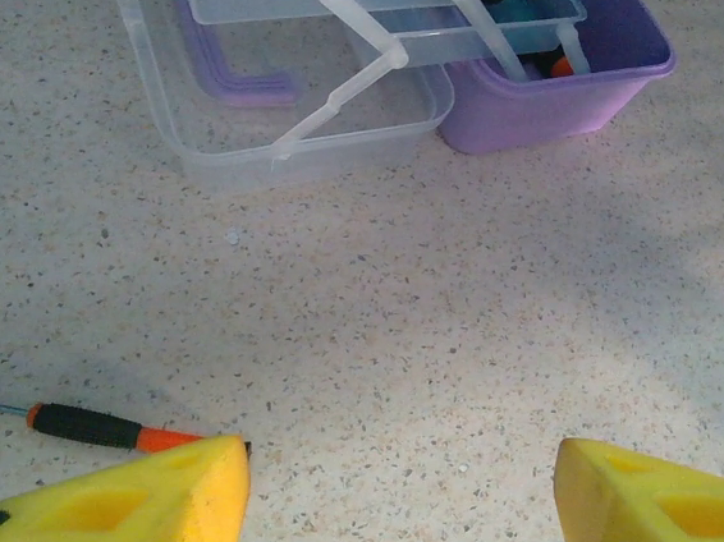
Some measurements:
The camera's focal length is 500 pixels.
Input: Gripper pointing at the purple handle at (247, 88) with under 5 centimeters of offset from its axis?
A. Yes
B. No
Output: B. No
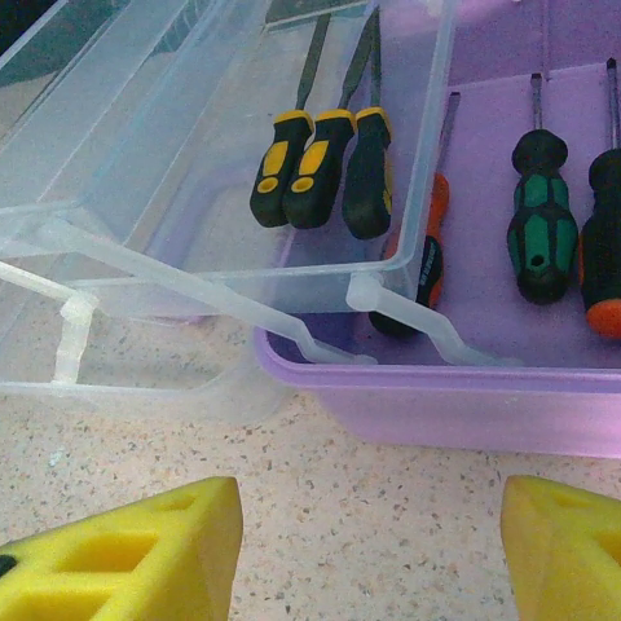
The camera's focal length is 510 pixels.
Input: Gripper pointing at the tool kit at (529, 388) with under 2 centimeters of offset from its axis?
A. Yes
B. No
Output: B. No
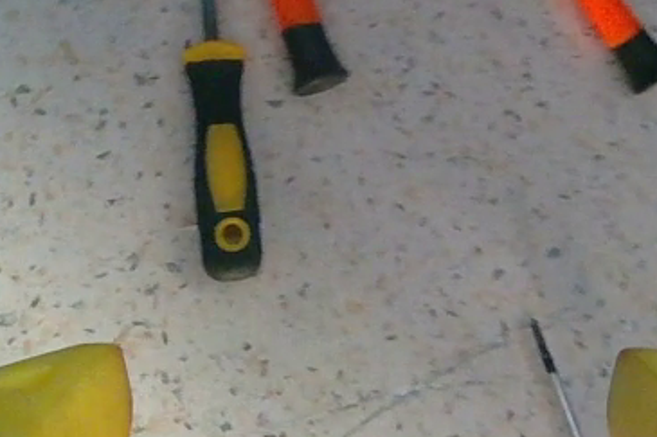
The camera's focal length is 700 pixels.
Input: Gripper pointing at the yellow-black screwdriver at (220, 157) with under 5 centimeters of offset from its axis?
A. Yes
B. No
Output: A. Yes
